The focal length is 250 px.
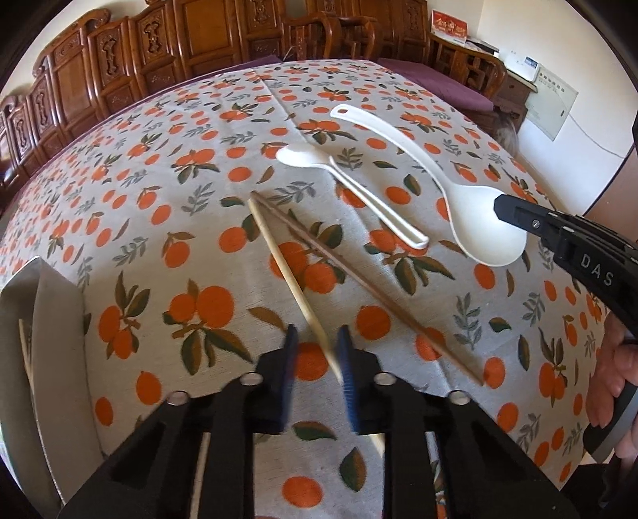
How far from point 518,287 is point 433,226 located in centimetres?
8.9

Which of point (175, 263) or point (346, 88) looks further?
point (346, 88)

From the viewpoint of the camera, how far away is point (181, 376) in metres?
0.12

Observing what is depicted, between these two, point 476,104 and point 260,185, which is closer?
point 260,185

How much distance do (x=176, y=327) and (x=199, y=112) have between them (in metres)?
0.31

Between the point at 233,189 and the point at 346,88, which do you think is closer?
the point at 233,189

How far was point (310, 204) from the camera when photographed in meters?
0.18

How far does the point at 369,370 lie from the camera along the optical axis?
3.35 inches

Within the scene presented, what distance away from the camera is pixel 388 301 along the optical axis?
5.58 inches

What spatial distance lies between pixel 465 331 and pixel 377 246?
0.08m

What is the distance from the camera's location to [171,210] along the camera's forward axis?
174 mm

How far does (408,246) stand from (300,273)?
77 millimetres

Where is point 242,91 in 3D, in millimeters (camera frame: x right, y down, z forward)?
(-123, -291, 304)

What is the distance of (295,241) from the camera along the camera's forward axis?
16.0 cm

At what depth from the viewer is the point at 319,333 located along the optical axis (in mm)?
132

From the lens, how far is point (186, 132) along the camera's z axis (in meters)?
0.24

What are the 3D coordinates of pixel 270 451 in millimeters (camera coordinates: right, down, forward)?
(-24, 92, 100)

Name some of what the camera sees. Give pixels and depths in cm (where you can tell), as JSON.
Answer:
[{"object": "grey tray", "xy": [52, 320]}, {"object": "large white rice paddle", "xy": [458, 199], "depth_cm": 14.7}, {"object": "dark chopstick", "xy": [359, 279], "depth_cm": 14.8}, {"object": "light chopstick", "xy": [279, 255], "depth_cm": 15.3}, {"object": "small white spoon", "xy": [351, 185], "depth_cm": 18.4}]
